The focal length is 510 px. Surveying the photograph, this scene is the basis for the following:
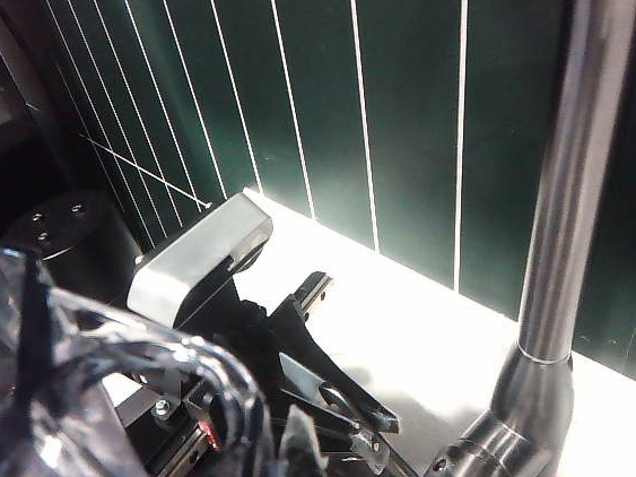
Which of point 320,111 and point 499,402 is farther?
point 320,111

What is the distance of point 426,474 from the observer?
25.2cm

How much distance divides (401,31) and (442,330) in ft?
0.75

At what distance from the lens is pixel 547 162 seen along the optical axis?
0.583ft

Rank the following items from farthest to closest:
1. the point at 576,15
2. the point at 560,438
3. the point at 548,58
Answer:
the point at 560,438 > the point at 548,58 > the point at 576,15

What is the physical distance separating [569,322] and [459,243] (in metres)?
0.14

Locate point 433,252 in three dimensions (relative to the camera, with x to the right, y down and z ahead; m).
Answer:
(0.085, 0.010, 0.380)

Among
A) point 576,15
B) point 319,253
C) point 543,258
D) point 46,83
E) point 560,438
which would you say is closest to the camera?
point 576,15

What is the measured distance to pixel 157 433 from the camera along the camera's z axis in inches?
10.67

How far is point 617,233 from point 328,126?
0.685ft

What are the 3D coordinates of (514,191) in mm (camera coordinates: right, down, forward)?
(114, -27, 299)

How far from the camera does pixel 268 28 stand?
0.38 m

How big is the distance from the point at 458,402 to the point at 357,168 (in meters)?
0.19

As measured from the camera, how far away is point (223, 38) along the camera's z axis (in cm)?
43.0

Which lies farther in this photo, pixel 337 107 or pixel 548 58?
pixel 337 107

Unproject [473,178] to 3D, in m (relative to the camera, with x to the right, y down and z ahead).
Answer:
(0.096, -0.037, 0.314)

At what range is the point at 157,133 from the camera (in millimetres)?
638

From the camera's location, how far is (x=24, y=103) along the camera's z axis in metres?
0.90

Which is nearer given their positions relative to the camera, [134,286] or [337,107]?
[134,286]

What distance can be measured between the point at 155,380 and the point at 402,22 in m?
0.24

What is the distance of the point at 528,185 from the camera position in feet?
0.95

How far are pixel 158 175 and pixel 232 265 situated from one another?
523 mm

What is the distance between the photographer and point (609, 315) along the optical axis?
29.9 cm
